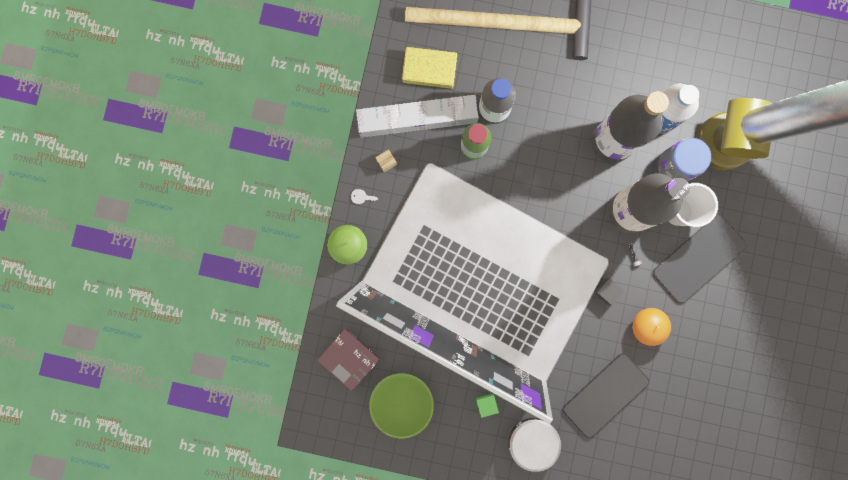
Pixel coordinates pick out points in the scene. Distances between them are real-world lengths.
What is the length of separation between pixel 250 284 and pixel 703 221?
1237 millimetres

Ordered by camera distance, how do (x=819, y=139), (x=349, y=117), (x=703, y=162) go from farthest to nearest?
(x=349, y=117), (x=819, y=139), (x=703, y=162)

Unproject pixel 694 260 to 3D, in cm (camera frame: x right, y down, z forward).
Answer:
(46.1, 3.5, 153.5)

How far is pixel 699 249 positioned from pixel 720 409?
27.3cm

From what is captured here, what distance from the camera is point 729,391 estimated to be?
1.527 meters

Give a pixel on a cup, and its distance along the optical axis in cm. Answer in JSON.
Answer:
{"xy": [697, 207], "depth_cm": 152.0}

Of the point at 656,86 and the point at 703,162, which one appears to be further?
the point at 656,86

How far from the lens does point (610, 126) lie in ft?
4.589

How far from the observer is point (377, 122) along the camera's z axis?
1.515m

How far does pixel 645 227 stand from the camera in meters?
1.436

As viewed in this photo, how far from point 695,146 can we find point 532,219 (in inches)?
11.45

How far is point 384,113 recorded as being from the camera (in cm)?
151.6

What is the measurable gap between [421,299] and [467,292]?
79 millimetres

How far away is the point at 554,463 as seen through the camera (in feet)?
4.984

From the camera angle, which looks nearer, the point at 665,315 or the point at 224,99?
the point at 665,315

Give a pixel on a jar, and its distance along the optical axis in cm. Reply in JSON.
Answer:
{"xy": [685, 159], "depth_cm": 145.6}

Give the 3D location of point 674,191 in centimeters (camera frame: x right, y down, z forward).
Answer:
(34.8, -6.7, 124.9)

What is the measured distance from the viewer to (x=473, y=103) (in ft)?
4.977

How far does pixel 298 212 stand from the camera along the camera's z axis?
231.4 cm
